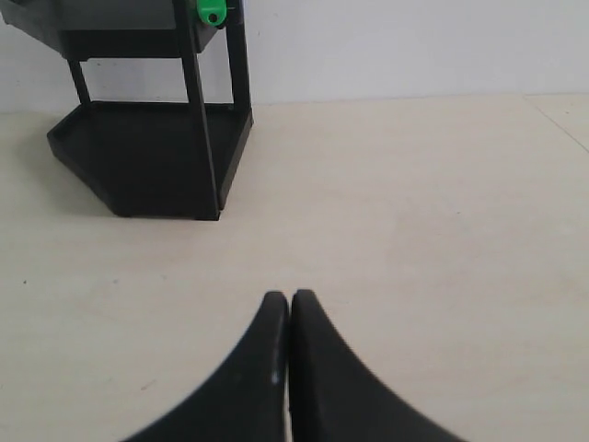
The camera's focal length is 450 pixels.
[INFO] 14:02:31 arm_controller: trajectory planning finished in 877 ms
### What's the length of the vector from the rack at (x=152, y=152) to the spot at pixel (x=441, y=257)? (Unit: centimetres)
34.7 centimeters.

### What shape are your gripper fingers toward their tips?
Tapered, narrowing at the tips

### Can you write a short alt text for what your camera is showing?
A black tiered stand holding something green sits at the back of a pale tabletop.

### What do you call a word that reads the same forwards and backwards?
A palindrome

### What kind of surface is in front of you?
A pale, wood-toned tabletop

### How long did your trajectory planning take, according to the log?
According to the log, trajectory planning took 877 ms.

